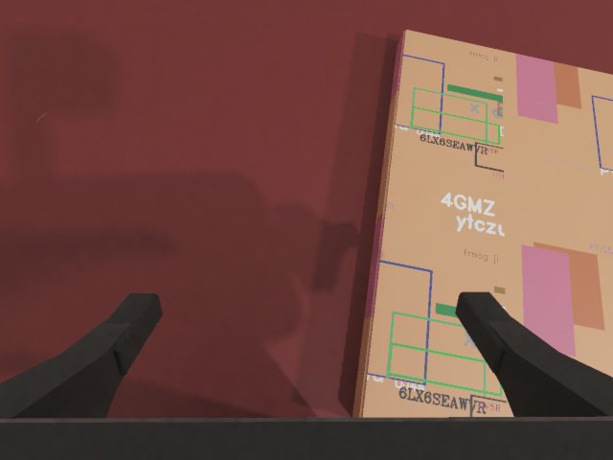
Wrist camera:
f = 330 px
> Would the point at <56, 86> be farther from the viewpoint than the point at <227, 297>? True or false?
True
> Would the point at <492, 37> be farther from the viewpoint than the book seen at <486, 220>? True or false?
True
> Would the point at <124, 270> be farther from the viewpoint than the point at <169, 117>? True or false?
False
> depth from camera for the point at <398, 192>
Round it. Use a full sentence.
By my estimate, the point at <398, 192> is 0.16m from the camera.
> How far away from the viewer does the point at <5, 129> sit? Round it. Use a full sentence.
In camera coordinates, the point at <5, 129> has a depth of 0.16m.
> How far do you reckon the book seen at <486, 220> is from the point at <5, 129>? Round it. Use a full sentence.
Measured point to point, the book seen at <486, 220> and the point at <5, 129> are 0.24m apart.
